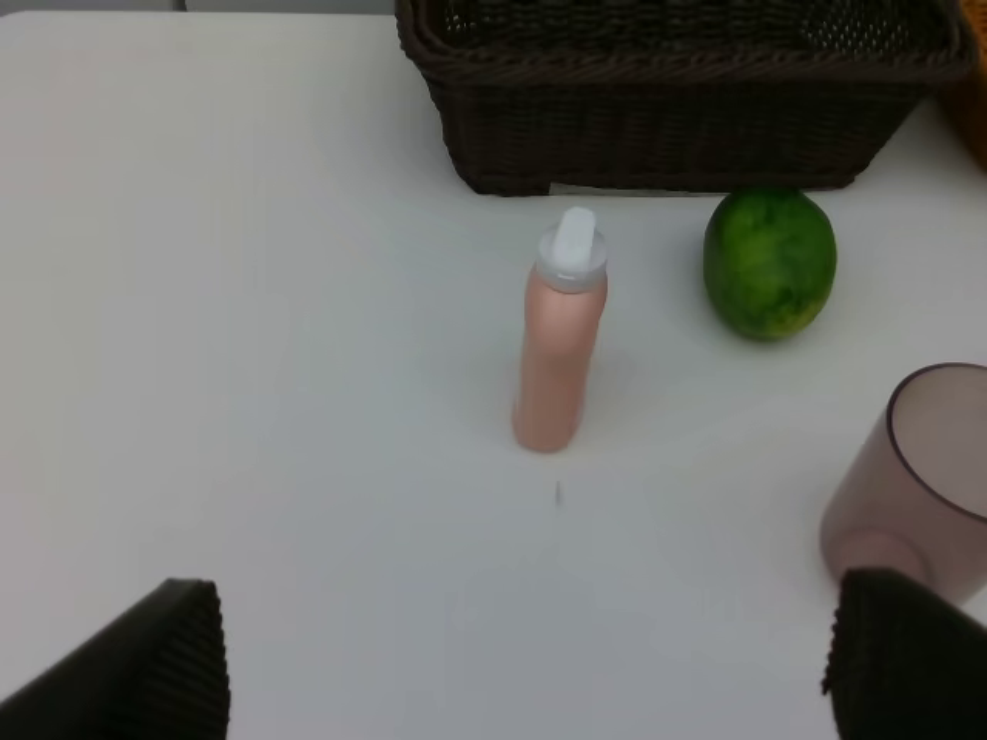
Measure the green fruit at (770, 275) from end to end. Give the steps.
Physical size ≈ 7.5 cm
Endpoints: (770, 188), (770, 341)
Size in the image = 341 - 188 = 153 px
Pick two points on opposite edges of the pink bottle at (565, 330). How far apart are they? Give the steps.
Physical size ≈ 2.9 cm
Endpoints: (524, 322), (595, 337)
Size in the image = √((595 - 524)² + (337 - 322)²) = 73 px
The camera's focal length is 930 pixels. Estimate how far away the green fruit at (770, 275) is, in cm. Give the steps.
Distance = focal length · physical size / size in the image = 930 · 7.5 / 153 = 45.6 cm
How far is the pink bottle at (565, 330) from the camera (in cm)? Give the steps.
Distance = focal length · physical size / size in the image = 930 · 2.9 / 73 = 36.9 cm
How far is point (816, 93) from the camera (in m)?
0.474
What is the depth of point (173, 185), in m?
0.520
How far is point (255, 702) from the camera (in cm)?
36.0
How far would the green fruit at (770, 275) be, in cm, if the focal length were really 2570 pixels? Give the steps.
Distance = focal length · physical size / size in the image = 2570 · 7.5 / 153 = 126.0 cm
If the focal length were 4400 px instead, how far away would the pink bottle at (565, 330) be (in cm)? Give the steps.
Distance = focal length · physical size / size in the image = 4400 · 2.9 / 73 = 174.8 cm
